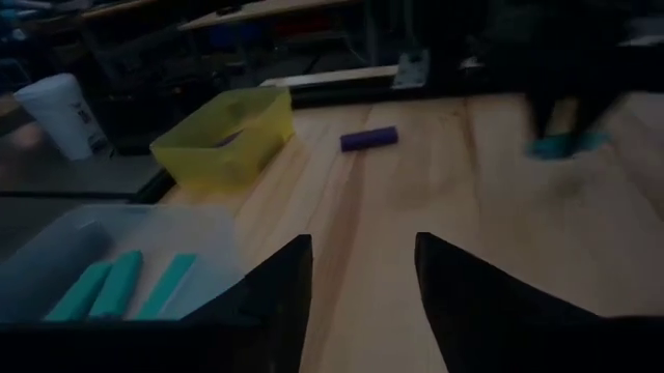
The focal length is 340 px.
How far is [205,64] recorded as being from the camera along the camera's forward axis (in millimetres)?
3555

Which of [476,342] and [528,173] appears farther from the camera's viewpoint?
[528,173]

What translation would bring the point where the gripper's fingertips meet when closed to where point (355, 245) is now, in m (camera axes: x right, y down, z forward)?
(0.010, 0.033, 0.207)

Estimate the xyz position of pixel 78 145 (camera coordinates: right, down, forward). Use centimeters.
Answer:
(-219.9, -37.9, 285.7)

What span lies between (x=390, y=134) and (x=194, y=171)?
25.7cm

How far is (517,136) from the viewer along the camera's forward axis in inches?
16.14

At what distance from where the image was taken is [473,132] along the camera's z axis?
436 mm

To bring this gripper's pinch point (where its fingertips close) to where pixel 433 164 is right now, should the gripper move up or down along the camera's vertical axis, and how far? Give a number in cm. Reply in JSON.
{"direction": "up", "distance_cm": 4.9}

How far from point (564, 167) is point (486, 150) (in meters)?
0.082

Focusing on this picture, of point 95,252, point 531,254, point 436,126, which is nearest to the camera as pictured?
point 531,254

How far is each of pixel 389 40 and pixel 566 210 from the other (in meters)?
2.904

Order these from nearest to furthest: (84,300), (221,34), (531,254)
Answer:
(531,254) < (84,300) < (221,34)

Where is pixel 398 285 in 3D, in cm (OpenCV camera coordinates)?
(5.2, 7.7, 27.1)

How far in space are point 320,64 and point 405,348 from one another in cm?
341.9

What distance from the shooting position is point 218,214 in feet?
0.974

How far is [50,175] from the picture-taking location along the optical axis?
273.5 cm

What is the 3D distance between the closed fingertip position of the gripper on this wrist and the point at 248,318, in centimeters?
5.8

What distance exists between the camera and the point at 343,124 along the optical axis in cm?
52.5

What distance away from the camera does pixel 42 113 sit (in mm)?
2672

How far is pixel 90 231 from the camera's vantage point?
0.342m

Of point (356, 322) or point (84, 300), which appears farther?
point (84, 300)

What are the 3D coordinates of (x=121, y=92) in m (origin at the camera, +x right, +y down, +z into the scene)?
(-1.593, -0.728, 2.498)

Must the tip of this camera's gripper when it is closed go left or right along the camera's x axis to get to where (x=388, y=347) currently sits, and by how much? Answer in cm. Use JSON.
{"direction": "right", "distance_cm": 2.7}

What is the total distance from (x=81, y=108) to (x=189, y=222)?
329.7cm

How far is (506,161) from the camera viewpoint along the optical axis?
374 mm

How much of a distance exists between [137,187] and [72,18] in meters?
1.729

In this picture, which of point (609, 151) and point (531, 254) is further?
point (609, 151)
